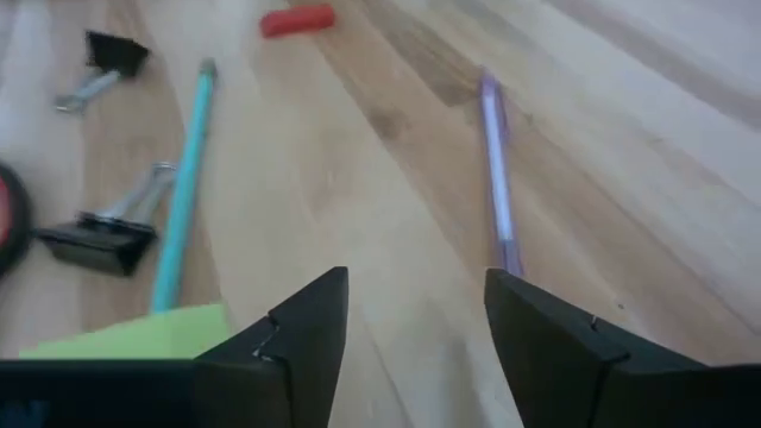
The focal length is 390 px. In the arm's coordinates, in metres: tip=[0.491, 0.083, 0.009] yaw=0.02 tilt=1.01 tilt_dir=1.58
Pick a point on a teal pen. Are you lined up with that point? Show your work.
Teal pen: pixel (183, 197)
Spot straight below the gripper: (411, 323)
Error right in the picture ≈ -0.095 m
Error up in the picture ≈ 0.054 m
Picture right, in the arm's axes = (cos(yaw), sin(yaw)) = (cos(0.02), sin(0.02)) = (1.000, 0.020)
Picture up, in the arm's axes = (-sin(yaw), cos(yaw)) = (-0.020, 1.000)
Move = error right × picture right + error up × picture up = -0.095 × (1.000, 0.020) + 0.054 × (-0.020, 1.000) = (-0.096, 0.052) m
Target = tip + move = (0.491, 0.083) + (-0.096, 0.052) = (0.395, 0.135) m
Distance to move = √((-0.096)² + 0.052²) = 0.109 m
Lined up (within 0.02 m)? 0.109 ≥ 0.02, so no
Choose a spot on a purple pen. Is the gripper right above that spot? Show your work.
Purple pen: pixel (495, 119)
Spot straight below the gripper: (411, 323)
Error right in the picture ≈ 0.047 m
Error up in the picture ≈ 0.107 m
Picture right, in the arm's axes = (cos(yaw), sin(yaw)) = (cos(0.02), sin(0.02)) = (1.000, 0.020)
Picture up, in the arm's axes = (-sin(yaw), cos(yaw)) = (-0.020, 1.000)
Move = error right × picture right + error up × picture up = 0.047 × (1.000, 0.020) + 0.107 × (-0.020, 1.000) = (0.045, 0.108) m
Target = tip + move = (0.491, 0.083) + (0.045, 0.108) = (0.536, 0.191) m
Distance to move = √(0.045² + 0.108²) = 0.117 m
Lined up (within 0.02 m)? 0.117 ≥ 0.02, so no
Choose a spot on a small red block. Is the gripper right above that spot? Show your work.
Small red block: pixel (302, 18)
Spot straight below the gripper: (411, 323)
Error right in the picture ≈ -0.064 m
Error up in the picture ≈ 0.207 m
Picture right, in the arm's axes = (cos(yaw), sin(yaw)) = (cos(0.02), sin(0.02)) = (1.000, 0.020)
Picture up, in the arm's axes = (-sin(yaw), cos(yaw)) = (-0.020, 1.000)
Move = error right × picture right + error up × picture up = -0.064 × (1.000, 0.020) + 0.207 × (-0.020, 1.000) = (-0.068, 0.206) m
Target = tip + move = (0.491, 0.083) + (-0.068, 0.206) = (0.423, 0.289) m
Distance to move = √((-0.068)² + 0.206²) = 0.217 m
Lined up (within 0.02 m)? 0.217 ≥ 0.02, so no
